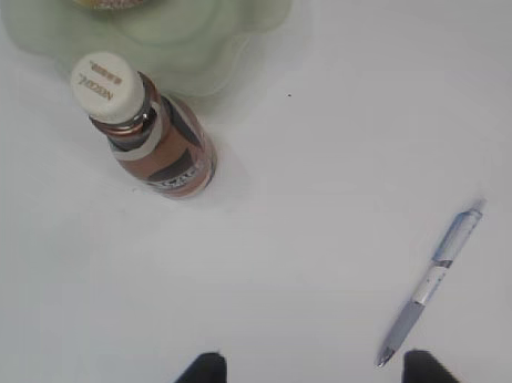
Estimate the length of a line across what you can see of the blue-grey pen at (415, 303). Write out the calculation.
Physical size ≈ 14.7 cm
Edge pixels: (377, 365), (478, 202)
Size in the image = √((478 - 377)² + (365 - 202)²) = 192 px
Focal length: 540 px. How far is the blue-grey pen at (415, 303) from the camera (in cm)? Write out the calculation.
Distance from the camera = focal length · physical size / size in the image = 540 · 14.7 / 192 = 41.3 cm
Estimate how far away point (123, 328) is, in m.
0.416
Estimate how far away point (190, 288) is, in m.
0.418
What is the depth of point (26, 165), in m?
0.427
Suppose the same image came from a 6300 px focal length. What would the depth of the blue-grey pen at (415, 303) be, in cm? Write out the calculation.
Distance from the camera = focal length · physical size / size in the image = 6300 · 14.7 / 192 = 482.3 cm
